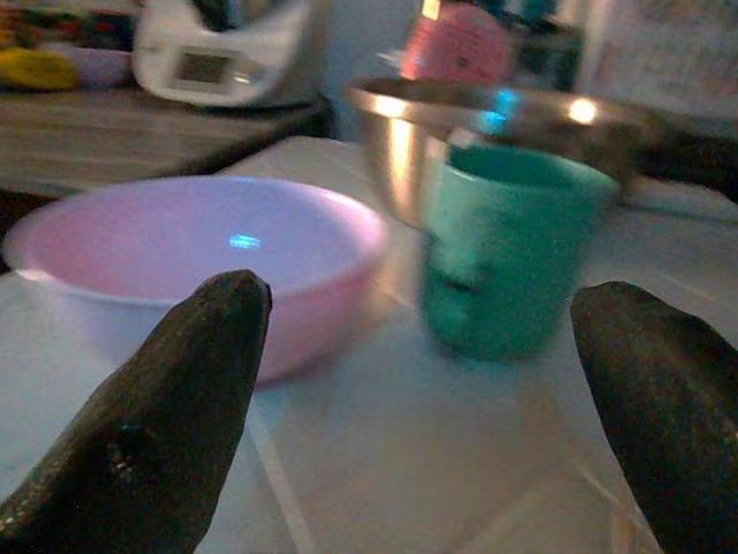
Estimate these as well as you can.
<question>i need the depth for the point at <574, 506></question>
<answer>about 15.6 centimeters</answer>
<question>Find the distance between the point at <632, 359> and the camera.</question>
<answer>about 7.6 centimeters</answer>
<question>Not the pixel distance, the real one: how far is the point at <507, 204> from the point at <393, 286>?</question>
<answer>about 11.3 centimeters</answer>
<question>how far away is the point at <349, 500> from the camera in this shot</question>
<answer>about 14.9 centimeters</answer>
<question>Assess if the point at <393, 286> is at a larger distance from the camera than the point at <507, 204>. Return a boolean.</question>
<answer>true</answer>
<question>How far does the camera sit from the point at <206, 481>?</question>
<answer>about 6.9 centimeters</answer>
